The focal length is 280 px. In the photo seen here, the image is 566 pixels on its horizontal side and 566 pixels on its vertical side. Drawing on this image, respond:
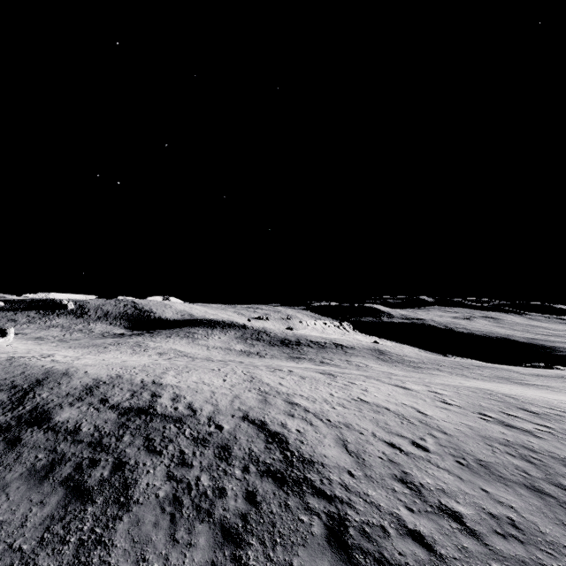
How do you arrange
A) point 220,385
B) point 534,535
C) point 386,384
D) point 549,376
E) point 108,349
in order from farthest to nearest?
point 549,376 > point 108,349 > point 386,384 > point 220,385 > point 534,535

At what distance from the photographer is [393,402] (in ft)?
50.9

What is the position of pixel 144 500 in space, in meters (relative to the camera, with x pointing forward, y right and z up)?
(7.26, -3.55, -5.57)

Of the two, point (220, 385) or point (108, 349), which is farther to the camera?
point (108, 349)

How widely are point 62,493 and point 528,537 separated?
11.7 m

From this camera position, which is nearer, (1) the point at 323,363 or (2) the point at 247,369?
(2) the point at 247,369

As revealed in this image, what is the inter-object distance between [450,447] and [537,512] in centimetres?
320

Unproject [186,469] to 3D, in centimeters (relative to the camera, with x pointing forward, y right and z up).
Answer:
(849, -291, -559)

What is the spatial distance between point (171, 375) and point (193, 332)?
59430 mm

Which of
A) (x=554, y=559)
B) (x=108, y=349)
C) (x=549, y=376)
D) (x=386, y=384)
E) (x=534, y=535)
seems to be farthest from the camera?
(x=549, y=376)

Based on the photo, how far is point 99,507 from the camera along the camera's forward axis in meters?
6.98

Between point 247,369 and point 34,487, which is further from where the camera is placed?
point 247,369

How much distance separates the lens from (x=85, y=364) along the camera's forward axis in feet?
61.8

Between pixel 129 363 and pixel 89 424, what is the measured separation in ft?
38.9

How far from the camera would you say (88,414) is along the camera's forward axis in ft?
37.3

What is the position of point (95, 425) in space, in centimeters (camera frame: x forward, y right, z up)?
(1058, -699, -534)

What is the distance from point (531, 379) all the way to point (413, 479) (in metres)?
48.7

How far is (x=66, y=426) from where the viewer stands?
34.2 ft

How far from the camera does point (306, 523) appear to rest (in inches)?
267

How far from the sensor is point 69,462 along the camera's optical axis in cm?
853

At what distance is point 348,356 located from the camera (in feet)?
184

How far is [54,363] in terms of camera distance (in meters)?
18.0

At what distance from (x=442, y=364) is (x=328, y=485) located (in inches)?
2152
